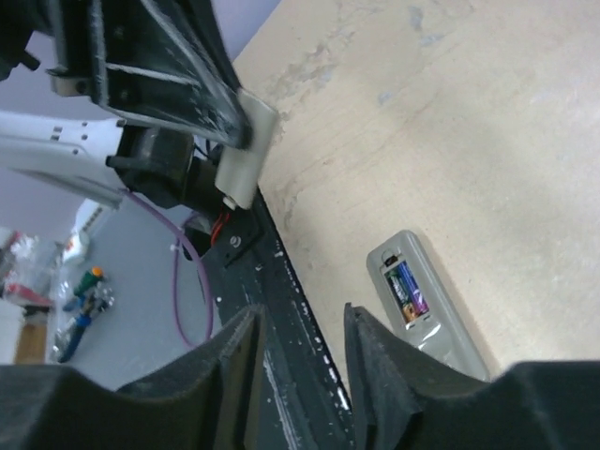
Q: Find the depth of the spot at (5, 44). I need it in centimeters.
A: approximately 27 cm
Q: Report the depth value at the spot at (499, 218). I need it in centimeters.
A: approximately 30 cm
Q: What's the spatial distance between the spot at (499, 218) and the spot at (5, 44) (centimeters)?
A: approximately 36 cm
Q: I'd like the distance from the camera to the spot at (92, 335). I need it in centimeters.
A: approximately 69 cm
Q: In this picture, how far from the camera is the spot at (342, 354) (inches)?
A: approximately 14 in
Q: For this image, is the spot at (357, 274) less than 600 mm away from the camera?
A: yes
